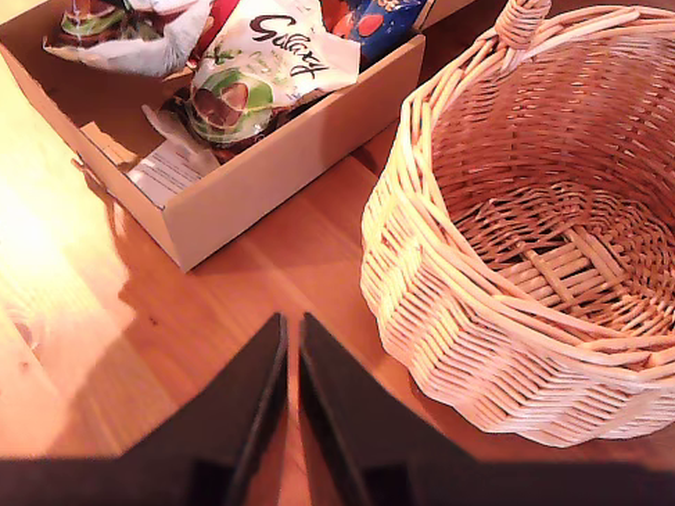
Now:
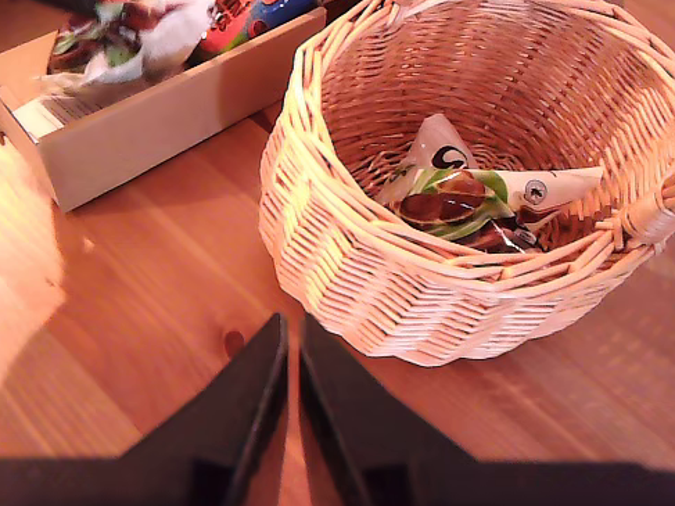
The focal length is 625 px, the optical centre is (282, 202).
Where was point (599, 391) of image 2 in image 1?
out of view
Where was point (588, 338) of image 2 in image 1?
out of view
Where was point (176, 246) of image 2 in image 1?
[276, 289]
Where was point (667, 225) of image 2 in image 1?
out of view
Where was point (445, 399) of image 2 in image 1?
hidden
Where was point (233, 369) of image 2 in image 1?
on the gripper
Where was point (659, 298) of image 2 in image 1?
out of view
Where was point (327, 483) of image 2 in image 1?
on the gripper
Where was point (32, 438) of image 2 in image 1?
hidden
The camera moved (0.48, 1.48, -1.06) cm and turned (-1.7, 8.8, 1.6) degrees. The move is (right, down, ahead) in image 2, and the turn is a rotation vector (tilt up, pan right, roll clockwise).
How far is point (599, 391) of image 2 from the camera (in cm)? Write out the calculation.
Same point in image 1: out of view, so can't triangulate
Estimated depth ~ 34.3 cm
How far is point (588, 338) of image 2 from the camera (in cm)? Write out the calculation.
Same point in image 1: out of view, so can't triangulate
Estimated depth ~ 35.9 cm
